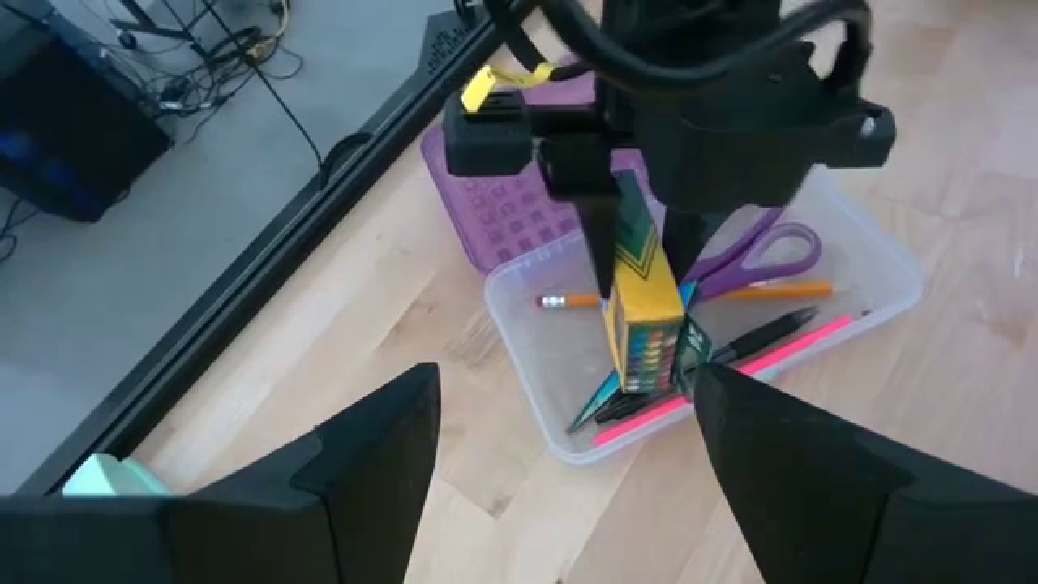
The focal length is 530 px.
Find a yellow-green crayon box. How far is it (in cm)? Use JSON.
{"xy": [641, 309], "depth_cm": 23.8}
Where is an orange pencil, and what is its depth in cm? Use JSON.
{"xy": [779, 292], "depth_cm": 31.3}
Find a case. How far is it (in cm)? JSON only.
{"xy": [876, 276], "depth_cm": 30.9}
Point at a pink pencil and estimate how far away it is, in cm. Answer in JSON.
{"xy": [763, 360], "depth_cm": 29.3}
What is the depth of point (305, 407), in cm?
35.8
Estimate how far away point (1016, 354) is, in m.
0.27
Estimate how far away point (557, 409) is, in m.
0.31
